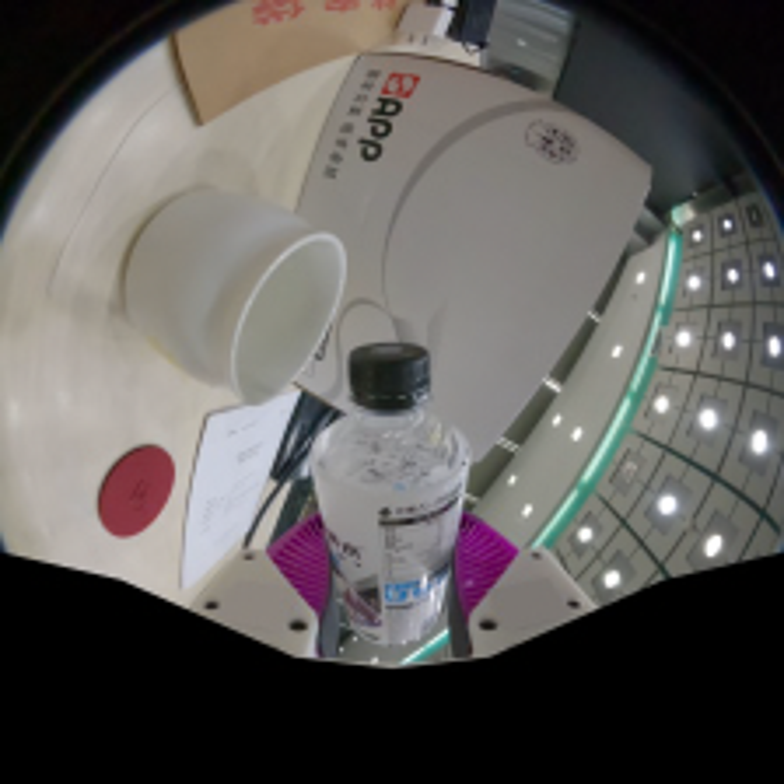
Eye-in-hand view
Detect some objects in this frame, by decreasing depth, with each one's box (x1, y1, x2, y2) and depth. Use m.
- black cable: [242, 410, 343, 550]; 0.498 m
- black cable: [270, 392, 329, 483]; 0.461 m
- white paper sheet: [182, 392, 301, 588]; 0.310 m
- white cardboard box: [298, 52, 651, 462]; 0.156 m
- white cup: [126, 189, 346, 406]; 0.083 m

